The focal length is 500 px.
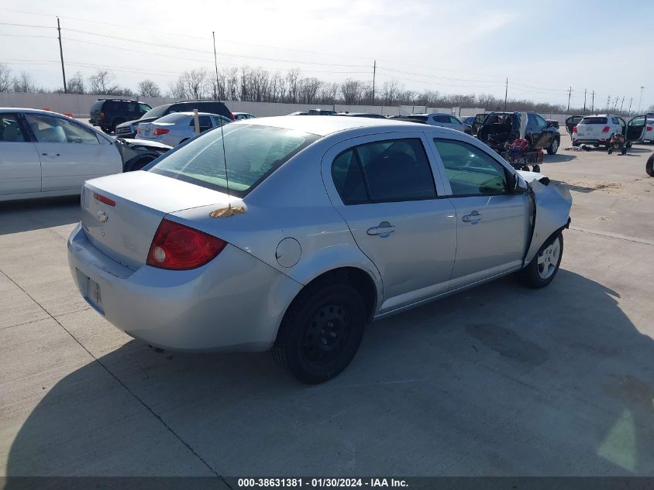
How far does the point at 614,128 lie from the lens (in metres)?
22.3

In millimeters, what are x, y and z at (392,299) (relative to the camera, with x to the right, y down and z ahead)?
(469, 388, 3584)

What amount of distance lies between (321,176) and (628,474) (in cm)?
232

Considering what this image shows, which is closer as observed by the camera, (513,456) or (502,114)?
(513,456)

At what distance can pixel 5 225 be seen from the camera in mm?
6864

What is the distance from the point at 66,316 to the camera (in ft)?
13.4

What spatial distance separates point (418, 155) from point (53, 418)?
292 centimetres

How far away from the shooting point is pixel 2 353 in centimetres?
351

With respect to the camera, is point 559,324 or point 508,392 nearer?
point 508,392

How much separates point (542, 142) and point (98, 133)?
52.2 ft

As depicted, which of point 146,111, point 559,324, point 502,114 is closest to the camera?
point 559,324

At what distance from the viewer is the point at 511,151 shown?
11.6 metres

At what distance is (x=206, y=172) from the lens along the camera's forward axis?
339cm

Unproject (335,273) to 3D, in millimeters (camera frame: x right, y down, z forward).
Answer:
(52, 182, 3184)

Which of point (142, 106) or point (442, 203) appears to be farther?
point (142, 106)

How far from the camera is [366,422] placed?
2914 millimetres

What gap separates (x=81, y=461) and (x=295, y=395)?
1226 millimetres

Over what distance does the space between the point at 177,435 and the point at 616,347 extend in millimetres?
3342

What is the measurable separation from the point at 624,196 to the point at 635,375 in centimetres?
867

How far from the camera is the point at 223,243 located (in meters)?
2.64

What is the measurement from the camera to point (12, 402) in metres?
2.98

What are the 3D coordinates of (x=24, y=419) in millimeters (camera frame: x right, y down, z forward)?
(-1713, 987, 2835)

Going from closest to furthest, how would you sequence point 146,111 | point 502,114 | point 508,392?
point 508,392 → point 502,114 → point 146,111
